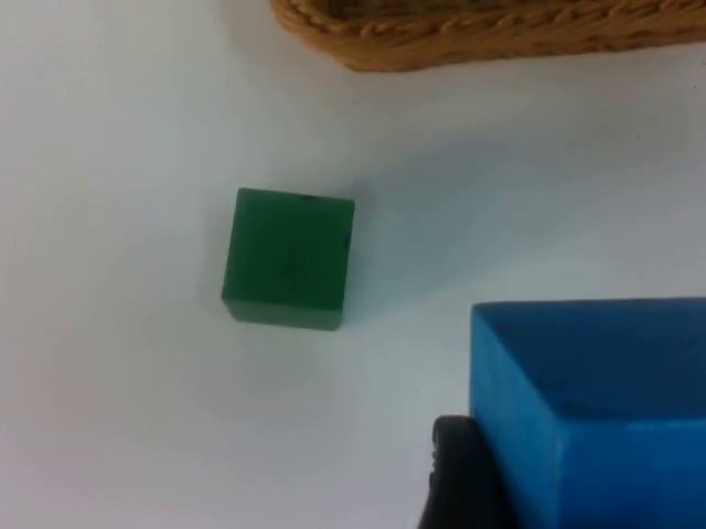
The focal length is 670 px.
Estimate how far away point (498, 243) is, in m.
0.336
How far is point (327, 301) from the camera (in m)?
0.277
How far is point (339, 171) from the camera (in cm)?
34.2
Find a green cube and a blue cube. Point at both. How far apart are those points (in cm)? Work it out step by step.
Green cube: at (289, 259), depth ≈ 27.8 cm
Blue cube: at (596, 408), depth ≈ 7.6 cm
Offset across the image ≈ 5.9 cm
Depth offset = 27.8 - 7.6 = 20.2 cm
Total distance = √(offset across the image² + depth offset²) = √(5.9² + 20.2²) = 21.0 cm
